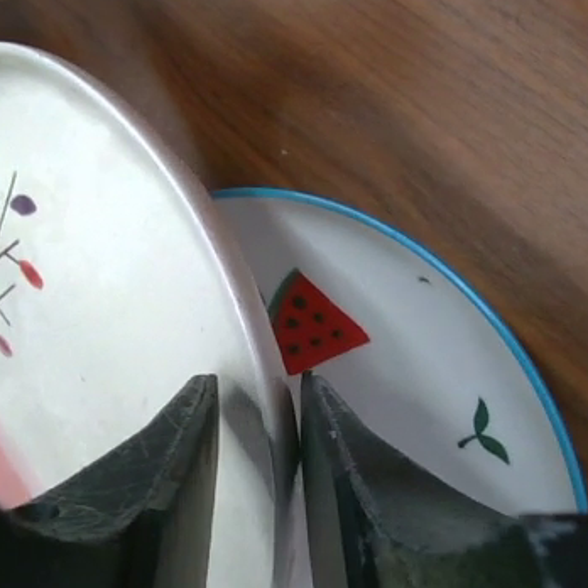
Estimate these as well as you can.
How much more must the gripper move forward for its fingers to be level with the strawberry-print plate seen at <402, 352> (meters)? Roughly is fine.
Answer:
0.03 meters
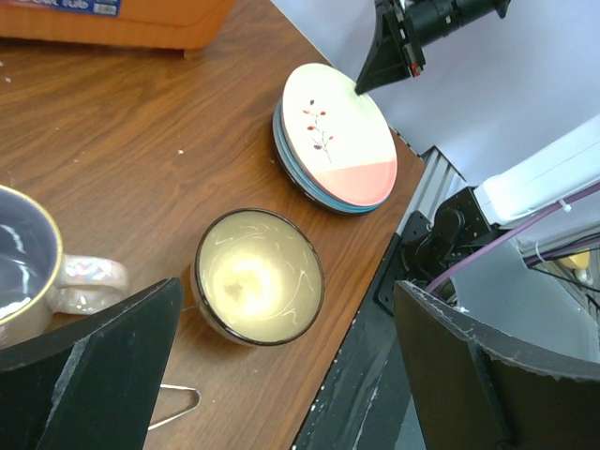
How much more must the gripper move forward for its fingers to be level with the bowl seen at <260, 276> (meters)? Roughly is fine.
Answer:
0.14 meters
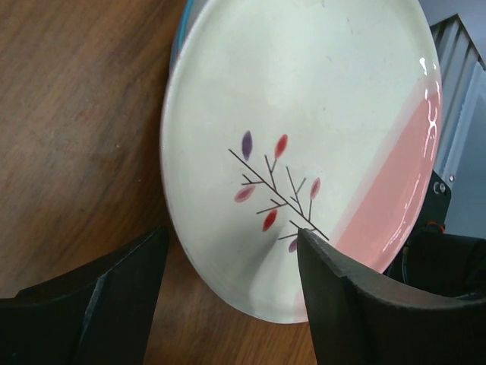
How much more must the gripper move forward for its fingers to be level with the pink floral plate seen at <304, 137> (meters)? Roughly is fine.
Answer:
0.05 meters
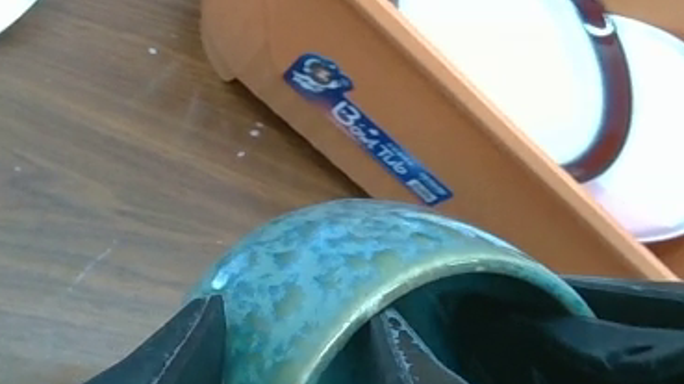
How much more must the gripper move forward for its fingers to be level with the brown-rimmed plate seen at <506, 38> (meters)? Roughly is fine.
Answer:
0.32 meters
